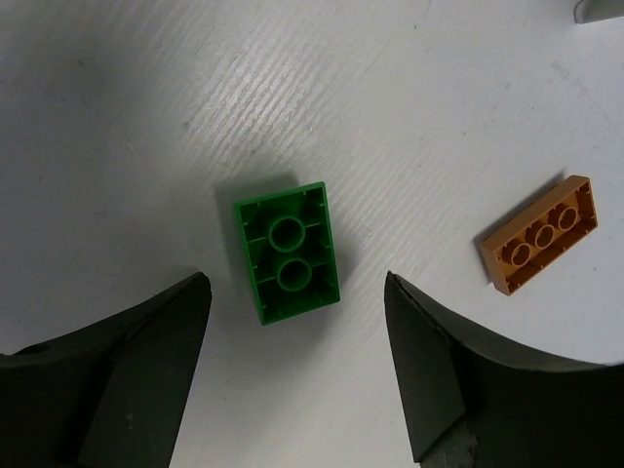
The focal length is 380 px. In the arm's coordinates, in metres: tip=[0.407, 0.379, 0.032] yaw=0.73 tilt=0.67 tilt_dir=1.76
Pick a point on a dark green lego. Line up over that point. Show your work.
Dark green lego: at (288, 253)
Where the gripper would land: (296, 282)
Error right in the picture ≈ -0.005 m
Error up in the picture ≈ 0.014 m
Picture right, in the arm's axes = (cos(yaw), sin(yaw)) = (cos(0.73), sin(0.73)) = (0.745, 0.667)
Picture up, in the arm's axes = (-sin(yaw), cos(yaw)) = (-0.667, 0.745)
Move = error right · picture right + error up · picture up = -0.005 · (0.745, 0.667) + 0.014 · (-0.667, 0.745) = (-0.013, 0.007) m
Target = tip + move = (0.407, 0.379) + (-0.013, 0.007) = (0.394, 0.386) m
Length of the move = √((-0.013)² + 0.007²) = 0.015 m
Lined up before the move (within 0.02 m)? 0.015 < 0.02, so yes
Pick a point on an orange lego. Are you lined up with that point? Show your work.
Orange lego: at (539, 234)
Where the gripper would land: (296, 282)
Error right in the picture ≈ 0.136 m
Error up in the picture ≈ 0.003 m
Picture right, in the arm's axes = (cos(yaw), sin(yaw)) = (cos(0.73), sin(0.73)) = (0.745, 0.667)
Picture up, in the arm's axes = (-sin(yaw), cos(yaw)) = (-0.667, 0.745)
Move = error right · picture right + error up · picture up = 0.136 · (0.745, 0.667) + 0.003 · (-0.667, 0.745) = (0.099, 0.093) m
Target = tip + move = (0.407, 0.379) + (0.099, 0.093) = (0.506, 0.472) m
Length of the move = √(0.099² + 0.093²) = 0.136 m
Lined up (within 0.02 m)? 0.136 ≥ 0.02, so no
